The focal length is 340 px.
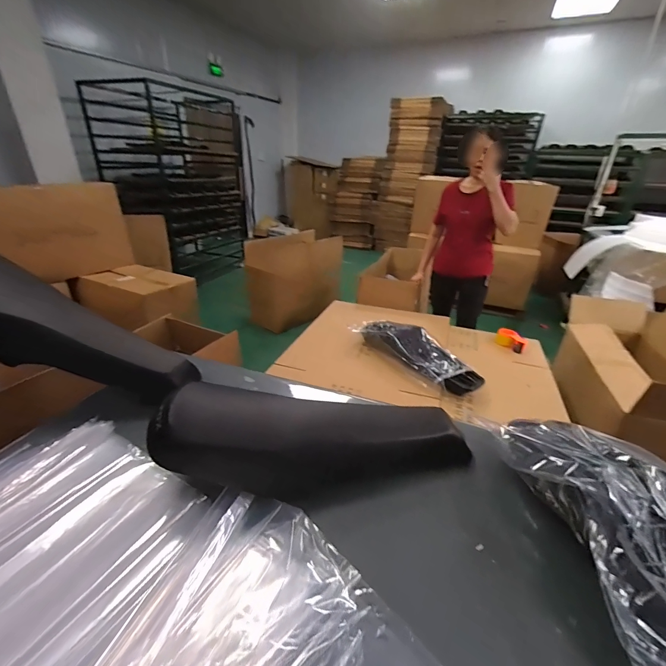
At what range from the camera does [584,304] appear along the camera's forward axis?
1857mm

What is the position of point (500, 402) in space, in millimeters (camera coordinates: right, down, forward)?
(611, 255, 1232)

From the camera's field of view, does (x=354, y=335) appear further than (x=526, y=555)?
Yes

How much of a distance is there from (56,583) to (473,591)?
615 mm

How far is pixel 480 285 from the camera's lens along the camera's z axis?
182.2cm

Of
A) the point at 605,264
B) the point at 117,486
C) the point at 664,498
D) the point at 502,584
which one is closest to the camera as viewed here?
the point at 664,498

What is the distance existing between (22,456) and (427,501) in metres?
0.783

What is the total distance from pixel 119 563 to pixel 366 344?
1181 millimetres

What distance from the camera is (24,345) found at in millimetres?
971

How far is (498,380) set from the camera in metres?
1.355

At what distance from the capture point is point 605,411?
137.4cm

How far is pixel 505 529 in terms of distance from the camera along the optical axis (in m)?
0.627

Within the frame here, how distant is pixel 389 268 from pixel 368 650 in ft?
7.832

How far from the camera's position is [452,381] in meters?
1.234

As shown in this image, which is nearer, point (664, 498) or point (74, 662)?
point (74, 662)

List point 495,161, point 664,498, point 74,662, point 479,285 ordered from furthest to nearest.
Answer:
point 479,285 > point 495,161 > point 664,498 > point 74,662

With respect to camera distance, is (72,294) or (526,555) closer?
(526,555)

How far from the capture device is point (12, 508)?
57.0 centimetres

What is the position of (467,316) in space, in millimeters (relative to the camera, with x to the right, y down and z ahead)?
(764, -97, 1923)

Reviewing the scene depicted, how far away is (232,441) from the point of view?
617 millimetres

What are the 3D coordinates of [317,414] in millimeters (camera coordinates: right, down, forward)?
(-33, 169, 704)

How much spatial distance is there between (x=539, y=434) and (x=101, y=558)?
0.755m

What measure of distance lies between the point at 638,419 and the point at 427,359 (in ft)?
2.623
